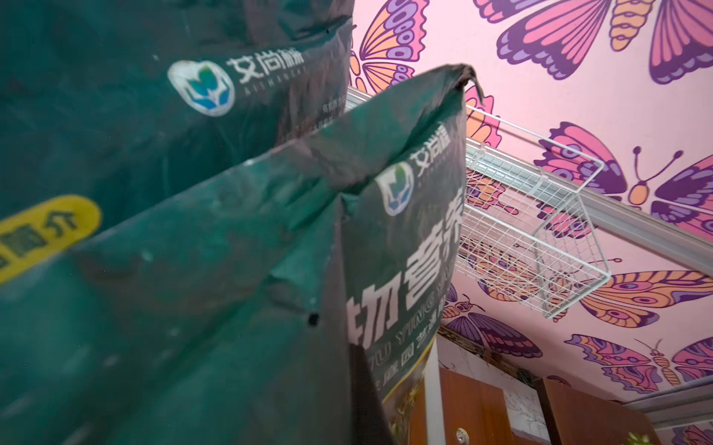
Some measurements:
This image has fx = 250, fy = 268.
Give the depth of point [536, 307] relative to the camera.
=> About 48 centimetres.
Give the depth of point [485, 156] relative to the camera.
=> About 37 centimetres.
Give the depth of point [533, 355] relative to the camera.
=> About 57 centimetres.
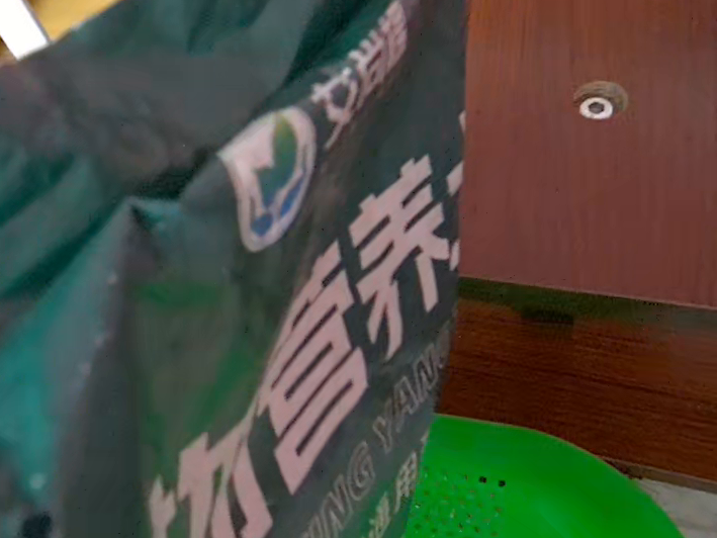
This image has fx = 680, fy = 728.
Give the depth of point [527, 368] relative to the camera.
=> About 40 centimetres.
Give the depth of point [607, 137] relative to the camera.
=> About 28 centimetres.
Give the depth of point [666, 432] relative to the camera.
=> About 38 centimetres.
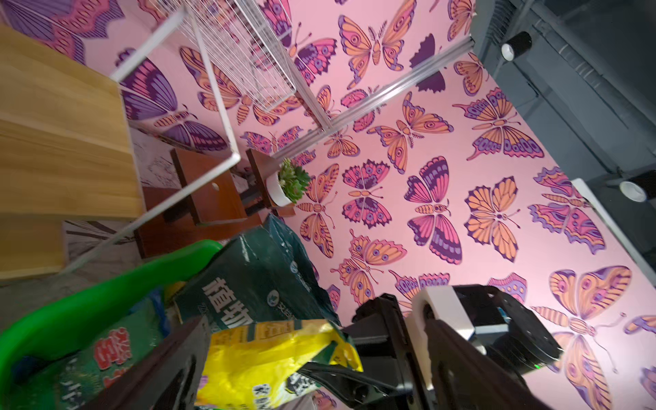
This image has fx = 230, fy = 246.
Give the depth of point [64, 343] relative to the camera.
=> About 31 centimetres.
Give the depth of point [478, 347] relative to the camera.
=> About 15 centimetres.
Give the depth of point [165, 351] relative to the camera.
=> About 7 centimetres.
